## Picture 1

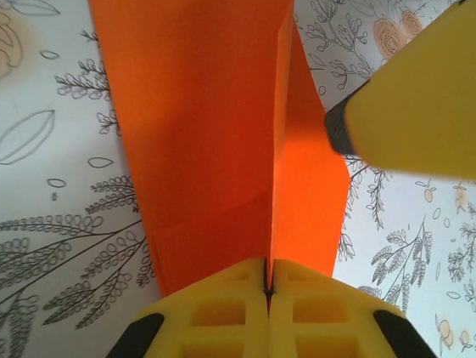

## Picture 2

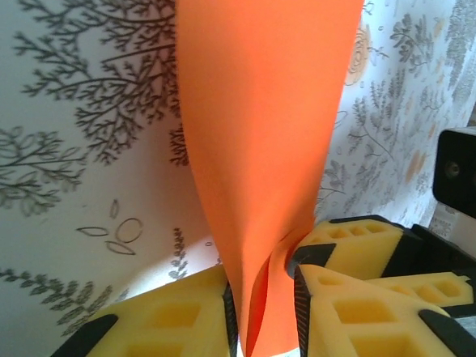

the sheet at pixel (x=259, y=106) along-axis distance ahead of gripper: 2.0 cm
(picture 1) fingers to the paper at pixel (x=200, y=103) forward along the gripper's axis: 5.2 cm
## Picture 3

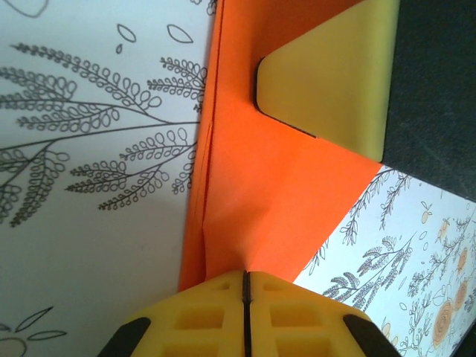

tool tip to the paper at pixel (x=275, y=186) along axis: 1.9 cm
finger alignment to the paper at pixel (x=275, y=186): 1.0 cm to the right, 2.6 cm up
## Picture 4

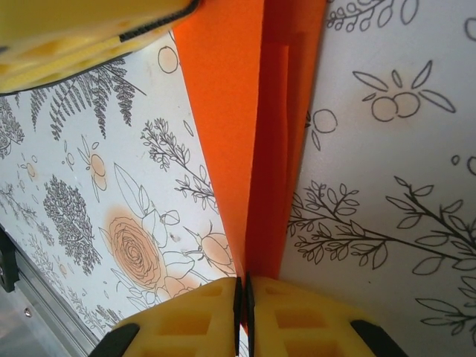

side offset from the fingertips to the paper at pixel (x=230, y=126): 0.4 cm to the left
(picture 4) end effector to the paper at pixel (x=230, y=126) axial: 0.6 cm
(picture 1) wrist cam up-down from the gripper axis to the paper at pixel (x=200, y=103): 3.4 cm up
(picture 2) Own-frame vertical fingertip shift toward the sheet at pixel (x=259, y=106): up
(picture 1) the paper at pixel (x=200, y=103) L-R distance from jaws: 2.5 cm to the left
